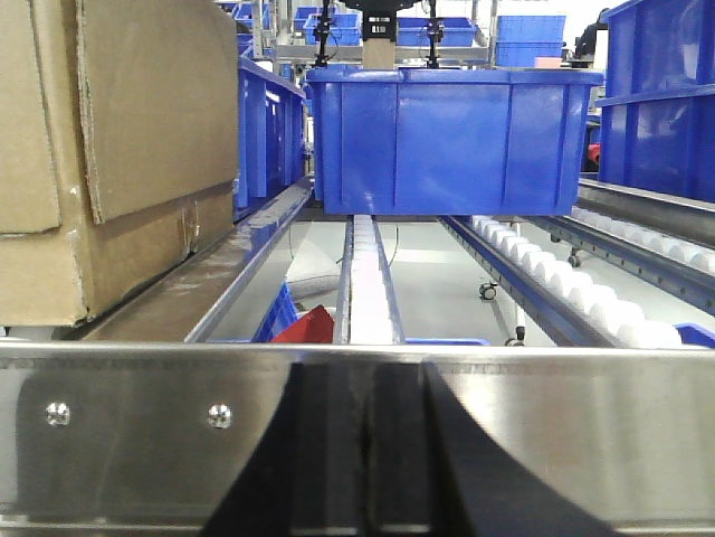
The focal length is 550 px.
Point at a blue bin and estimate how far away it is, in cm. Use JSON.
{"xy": [446, 139], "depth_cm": 66.7}
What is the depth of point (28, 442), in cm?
20.4
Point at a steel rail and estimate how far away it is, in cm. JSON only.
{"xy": [134, 413], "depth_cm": 20.8}
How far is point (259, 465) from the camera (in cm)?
8.0
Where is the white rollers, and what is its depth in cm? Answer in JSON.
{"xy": [559, 280], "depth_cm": 42.3}
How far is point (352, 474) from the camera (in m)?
0.075
